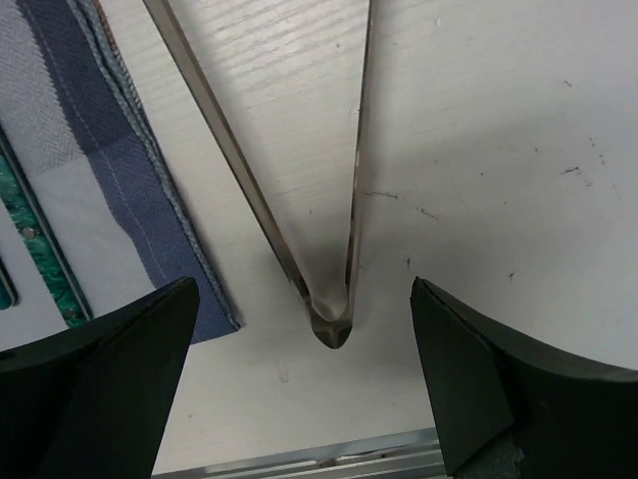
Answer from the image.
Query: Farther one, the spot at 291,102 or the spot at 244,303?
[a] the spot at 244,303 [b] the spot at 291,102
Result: a
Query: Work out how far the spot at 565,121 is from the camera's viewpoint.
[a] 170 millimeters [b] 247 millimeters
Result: a
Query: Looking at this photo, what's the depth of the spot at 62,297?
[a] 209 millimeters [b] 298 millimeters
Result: a
